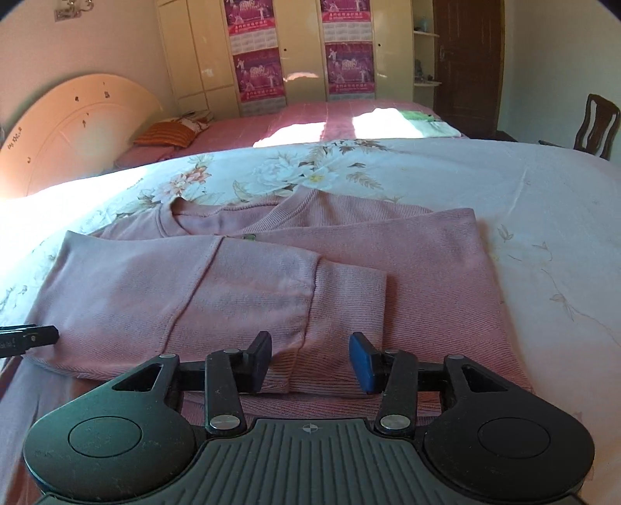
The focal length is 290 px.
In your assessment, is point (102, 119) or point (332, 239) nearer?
point (332, 239)

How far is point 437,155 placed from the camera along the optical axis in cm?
37.7

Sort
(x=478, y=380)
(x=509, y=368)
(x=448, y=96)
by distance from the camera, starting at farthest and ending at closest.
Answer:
1. (x=448, y=96)
2. (x=509, y=368)
3. (x=478, y=380)

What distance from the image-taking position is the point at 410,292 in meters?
0.204

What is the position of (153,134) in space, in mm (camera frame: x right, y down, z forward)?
(-1011, -853, 1514)

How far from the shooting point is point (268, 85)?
6.868 ft

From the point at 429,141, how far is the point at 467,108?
2.974 metres

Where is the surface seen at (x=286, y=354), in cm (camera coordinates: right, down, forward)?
(-1.5, 5.1, 16.9)

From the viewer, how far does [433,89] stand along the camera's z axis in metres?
2.353

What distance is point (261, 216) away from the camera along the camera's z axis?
0.298m

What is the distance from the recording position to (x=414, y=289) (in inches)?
8.11

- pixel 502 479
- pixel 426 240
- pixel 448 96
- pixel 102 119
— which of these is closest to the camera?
pixel 502 479

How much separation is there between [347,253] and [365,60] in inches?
95.84

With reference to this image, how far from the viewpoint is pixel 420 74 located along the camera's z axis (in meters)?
2.202

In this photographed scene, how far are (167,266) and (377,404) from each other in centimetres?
21.3

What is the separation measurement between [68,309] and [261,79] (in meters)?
2.463

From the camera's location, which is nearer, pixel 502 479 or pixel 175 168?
pixel 502 479

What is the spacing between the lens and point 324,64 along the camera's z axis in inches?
77.46

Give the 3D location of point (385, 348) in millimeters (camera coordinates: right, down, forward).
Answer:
(47, 50, 174)

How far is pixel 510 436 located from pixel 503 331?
148 mm

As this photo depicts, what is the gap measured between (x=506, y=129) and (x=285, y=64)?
8.282 feet

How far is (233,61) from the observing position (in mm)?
1930
